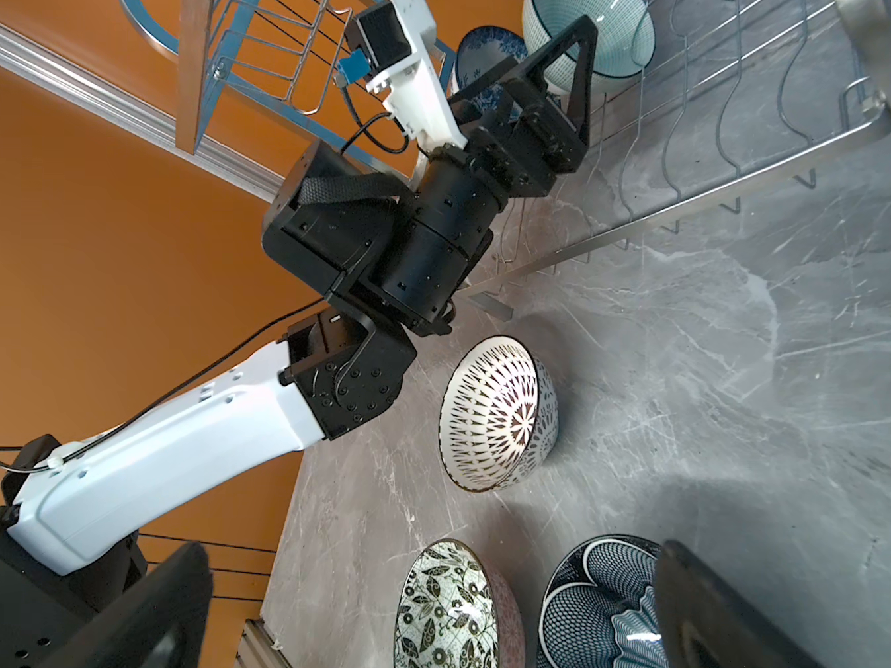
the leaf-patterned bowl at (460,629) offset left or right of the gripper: right by 2.1 centimeters
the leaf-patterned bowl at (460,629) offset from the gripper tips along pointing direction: 14.8 centimeters
